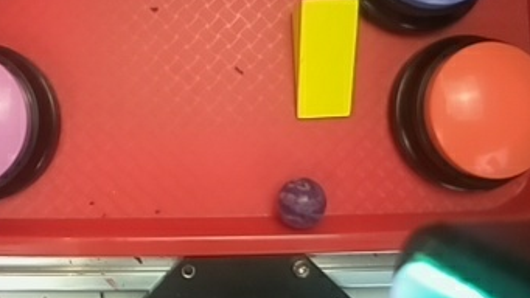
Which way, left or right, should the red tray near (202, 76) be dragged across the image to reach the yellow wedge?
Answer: Right.
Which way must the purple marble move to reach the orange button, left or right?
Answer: Right.
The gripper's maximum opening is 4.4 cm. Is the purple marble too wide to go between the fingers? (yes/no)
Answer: No.
